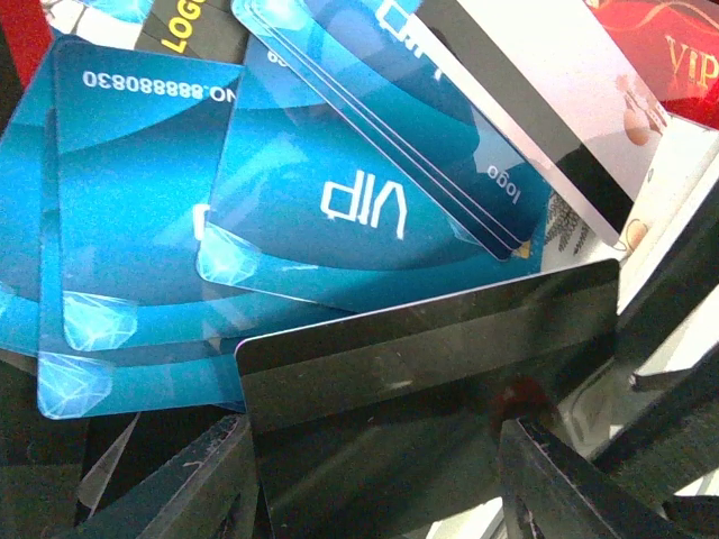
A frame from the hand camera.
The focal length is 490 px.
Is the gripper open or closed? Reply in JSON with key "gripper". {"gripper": "open"}
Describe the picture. A pile of plastic cards, many of them blue, lies beside a glossy black card near the dark fingers of a gripper.
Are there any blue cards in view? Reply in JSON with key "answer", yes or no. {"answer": "yes"}
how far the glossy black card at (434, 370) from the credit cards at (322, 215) Approx. 40 millimeters.
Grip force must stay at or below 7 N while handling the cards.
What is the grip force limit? The grip force limit is 7 N.
